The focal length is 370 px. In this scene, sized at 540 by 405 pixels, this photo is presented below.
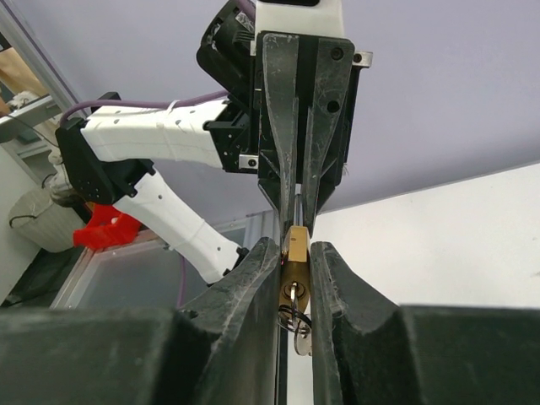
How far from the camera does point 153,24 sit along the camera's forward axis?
2.102 ft

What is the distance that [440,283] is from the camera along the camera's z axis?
1.974 ft

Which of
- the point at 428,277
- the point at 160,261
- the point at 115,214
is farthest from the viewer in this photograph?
the point at 115,214

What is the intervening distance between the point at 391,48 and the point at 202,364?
0.707 meters

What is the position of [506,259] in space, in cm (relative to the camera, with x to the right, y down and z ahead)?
(40.5, 9.8, 58.6)

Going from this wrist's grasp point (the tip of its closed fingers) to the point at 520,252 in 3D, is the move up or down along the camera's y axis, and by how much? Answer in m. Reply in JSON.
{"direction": "down", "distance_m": 0.069}

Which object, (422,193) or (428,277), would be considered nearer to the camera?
(428,277)

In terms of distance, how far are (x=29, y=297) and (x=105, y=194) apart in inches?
93.28

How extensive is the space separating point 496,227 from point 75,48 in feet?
2.737

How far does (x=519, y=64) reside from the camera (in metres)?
0.643

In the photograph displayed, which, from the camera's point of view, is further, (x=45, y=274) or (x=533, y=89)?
(x=45, y=274)

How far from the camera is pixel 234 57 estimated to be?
30.2 centimetres

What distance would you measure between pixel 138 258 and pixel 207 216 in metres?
0.211

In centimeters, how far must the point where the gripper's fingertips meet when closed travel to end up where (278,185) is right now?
9.9

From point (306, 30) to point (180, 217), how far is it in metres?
0.382

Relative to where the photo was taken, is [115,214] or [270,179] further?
[115,214]

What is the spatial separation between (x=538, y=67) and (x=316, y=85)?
0.669 metres

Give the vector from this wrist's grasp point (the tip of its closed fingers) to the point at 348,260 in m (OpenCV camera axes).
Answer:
(0.146, 0.098, 0.567)

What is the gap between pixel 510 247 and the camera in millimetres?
599

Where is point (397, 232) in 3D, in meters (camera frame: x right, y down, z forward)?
(0.261, 0.061, 0.720)

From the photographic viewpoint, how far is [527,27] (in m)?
0.602

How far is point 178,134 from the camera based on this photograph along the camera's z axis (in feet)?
1.321

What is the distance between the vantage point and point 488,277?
1.887 feet

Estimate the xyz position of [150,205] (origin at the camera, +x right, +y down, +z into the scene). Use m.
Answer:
(-0.165, 0.004, 0.524)

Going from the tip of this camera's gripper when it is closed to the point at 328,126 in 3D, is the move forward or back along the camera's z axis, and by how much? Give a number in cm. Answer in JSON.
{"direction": "forward", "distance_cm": 7.0}

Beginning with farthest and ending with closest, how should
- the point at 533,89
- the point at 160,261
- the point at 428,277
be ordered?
the point at 160,261 → the point at 533,89 → the point at 428,277

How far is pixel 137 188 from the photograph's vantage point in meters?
0.515
